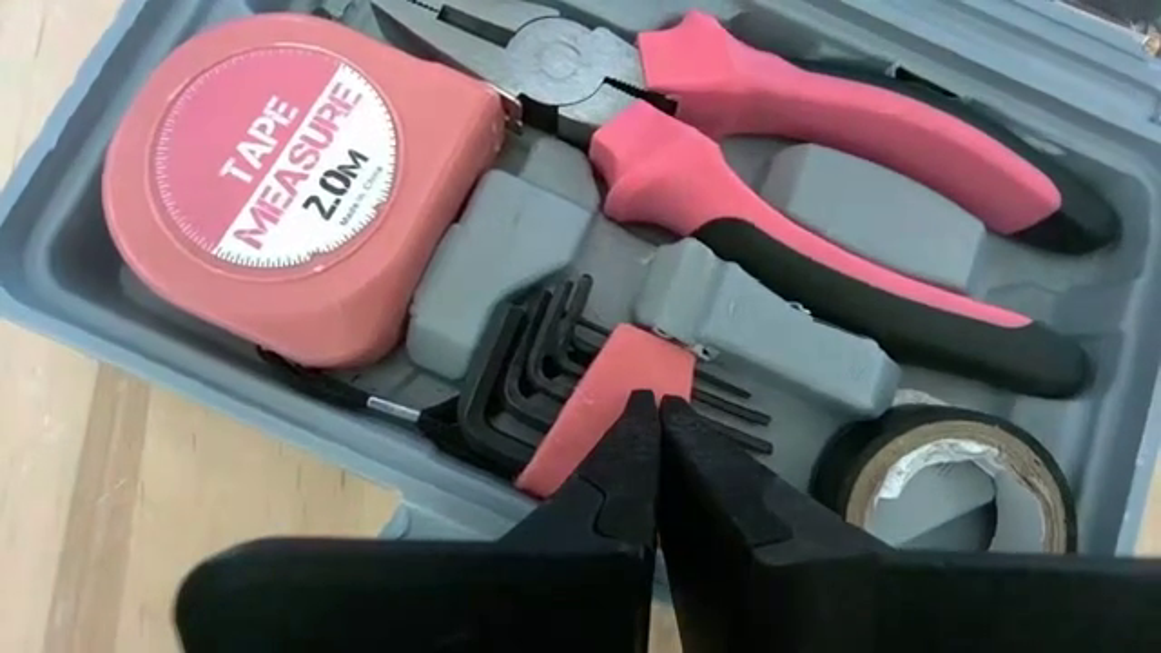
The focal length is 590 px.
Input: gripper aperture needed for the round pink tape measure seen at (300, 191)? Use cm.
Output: 5.8 cm
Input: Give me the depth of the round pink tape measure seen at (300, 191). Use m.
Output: 0.102 m
